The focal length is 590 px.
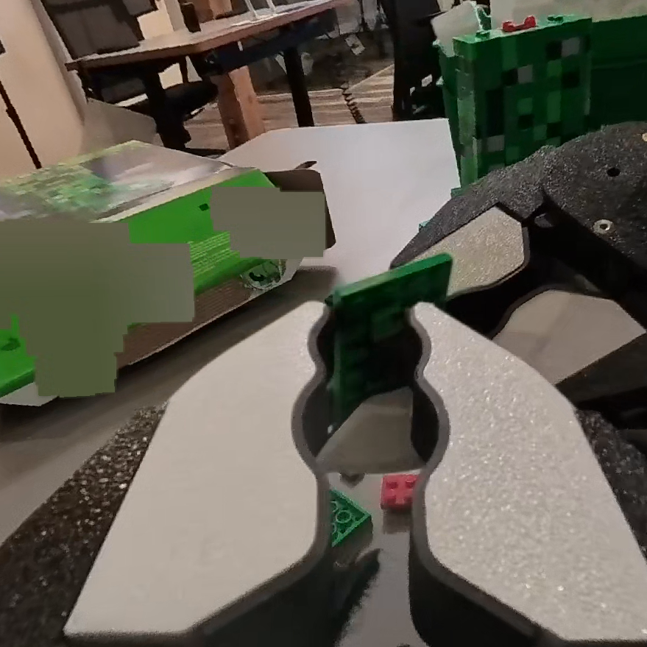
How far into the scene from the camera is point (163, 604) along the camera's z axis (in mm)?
66

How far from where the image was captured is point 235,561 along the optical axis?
7.0cm

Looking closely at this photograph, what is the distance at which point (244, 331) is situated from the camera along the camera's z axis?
39.9 centimetres

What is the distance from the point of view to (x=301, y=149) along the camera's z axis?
0.78 metres

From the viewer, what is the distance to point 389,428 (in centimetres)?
15.3

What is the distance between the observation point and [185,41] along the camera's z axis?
2.41 metres

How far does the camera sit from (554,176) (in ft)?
0.59

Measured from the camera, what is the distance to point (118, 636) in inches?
2.49
